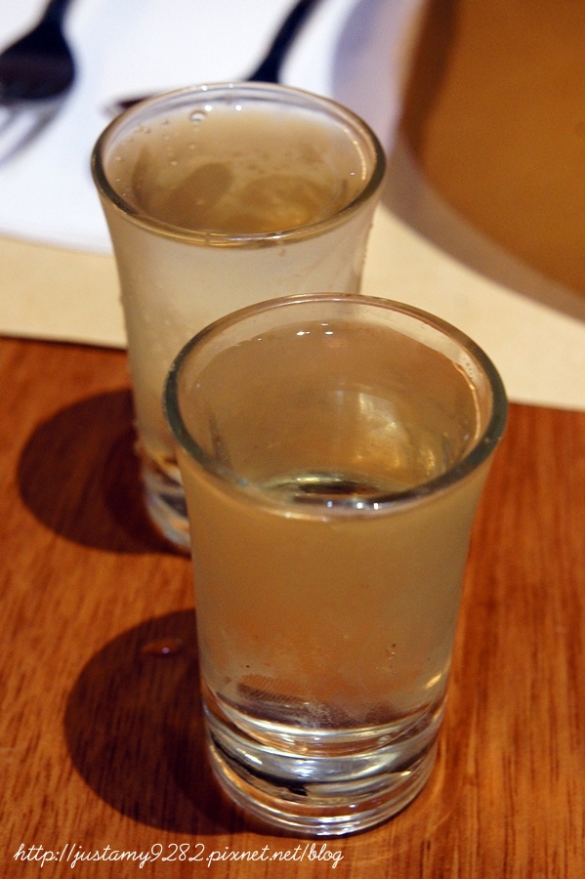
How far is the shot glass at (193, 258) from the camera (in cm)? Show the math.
Edge pixels: (117, 117), (188, 549)
Real size ≈ 7.9 cm
Size in the image = sqrt((188 - 117)^2 + (549 - 117)^2) = 438 px
Focal length ≈ 1780 px
Depth = focal length * real size / size in the image = 1780 * 7.9 / 438 = 32.1 cm
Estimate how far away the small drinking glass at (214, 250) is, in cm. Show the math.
Edge pixels: (117, 117), (188, 549)
Real size ≈ 7.9 cm
Size in the image = sqrt((188 - 117)^2 + (549 - 117)^2) = 438 px
Depth = focal length * real size / size in the image = 1780 * 7.9 / 438 = 32.1 cm
